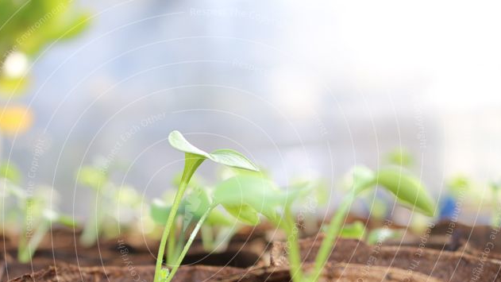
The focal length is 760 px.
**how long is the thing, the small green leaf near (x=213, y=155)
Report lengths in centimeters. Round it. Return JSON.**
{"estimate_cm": 2}

